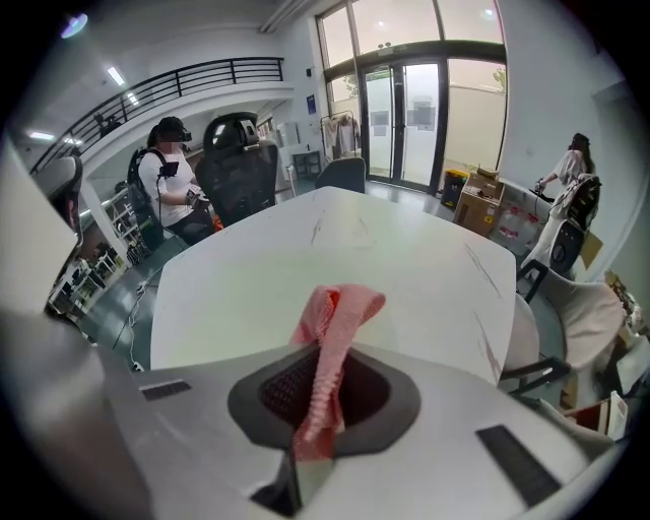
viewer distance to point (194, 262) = 342mm.
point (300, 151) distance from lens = 3779mm.
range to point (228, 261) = 325mm.
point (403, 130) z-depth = 2122mm.
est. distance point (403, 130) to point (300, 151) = 2852mm.
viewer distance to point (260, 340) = 188mm.
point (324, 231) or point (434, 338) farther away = Point (324, 231).
